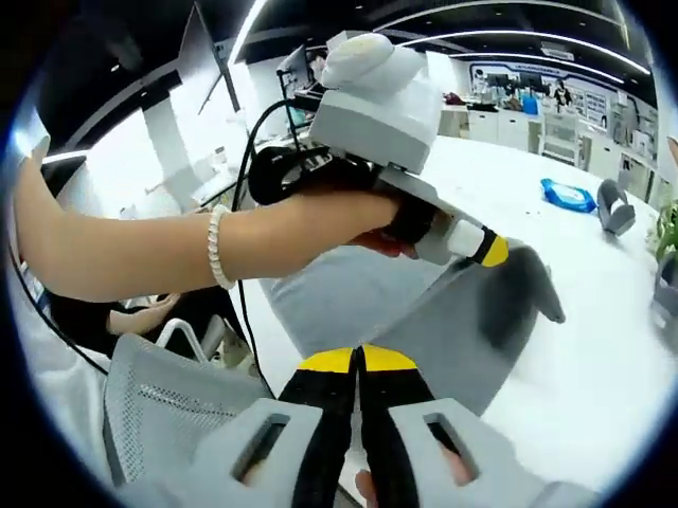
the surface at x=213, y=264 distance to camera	11.4cm
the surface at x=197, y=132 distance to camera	311.3cm
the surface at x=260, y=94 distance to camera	359.0cm
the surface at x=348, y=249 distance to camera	43.0cm
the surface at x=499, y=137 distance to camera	196.7cm
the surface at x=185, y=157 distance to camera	327.1cm
